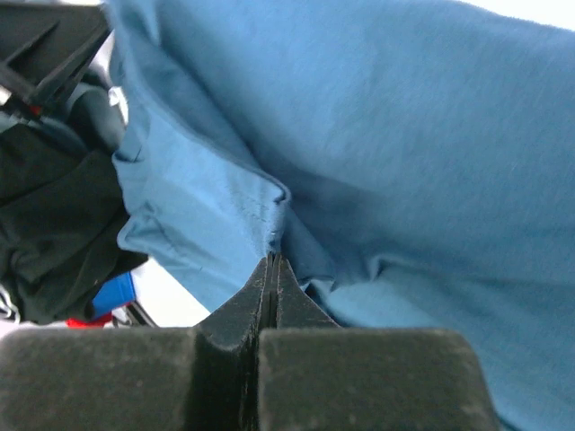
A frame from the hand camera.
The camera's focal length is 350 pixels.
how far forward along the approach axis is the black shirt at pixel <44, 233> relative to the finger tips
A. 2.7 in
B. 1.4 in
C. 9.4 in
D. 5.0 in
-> D
